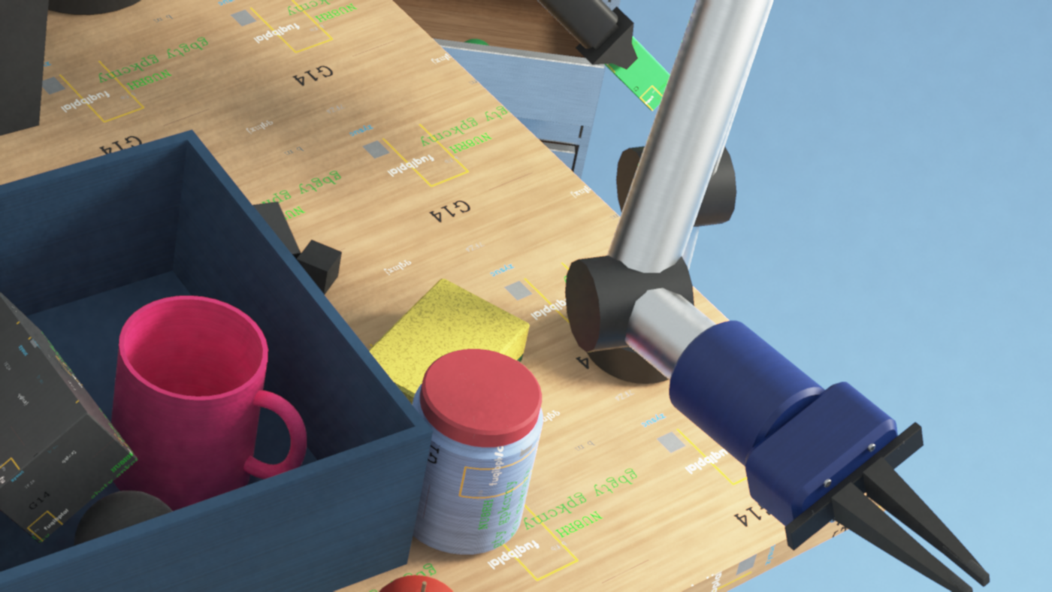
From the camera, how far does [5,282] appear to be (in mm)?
2194

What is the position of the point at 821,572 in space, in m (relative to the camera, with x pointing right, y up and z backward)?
(0.300, -0.281, -3.444)

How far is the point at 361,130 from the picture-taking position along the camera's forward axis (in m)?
2.420

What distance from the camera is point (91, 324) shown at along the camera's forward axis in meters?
2.231

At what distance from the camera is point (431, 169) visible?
7.879 ft

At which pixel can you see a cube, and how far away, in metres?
[321, 264], 2.278 metres

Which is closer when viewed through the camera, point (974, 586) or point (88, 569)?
point (88, 569)

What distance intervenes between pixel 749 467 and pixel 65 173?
0.513 metres

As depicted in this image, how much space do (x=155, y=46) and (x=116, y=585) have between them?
0.600m

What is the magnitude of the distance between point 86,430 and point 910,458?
1747 millimetres

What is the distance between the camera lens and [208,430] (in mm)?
2070

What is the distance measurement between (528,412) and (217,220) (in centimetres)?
26.4

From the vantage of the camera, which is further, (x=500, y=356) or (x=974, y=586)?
(x=974, y=586)

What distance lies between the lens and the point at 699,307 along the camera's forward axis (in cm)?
233.9

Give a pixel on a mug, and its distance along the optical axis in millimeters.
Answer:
(191, 429), 2066 millimeters

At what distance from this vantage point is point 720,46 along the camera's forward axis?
201.0 centimetres

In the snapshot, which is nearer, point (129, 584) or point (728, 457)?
point (129, 584)

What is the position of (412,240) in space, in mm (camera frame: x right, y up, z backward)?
(-79, 39, -2344)

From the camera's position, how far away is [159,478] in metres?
2.098
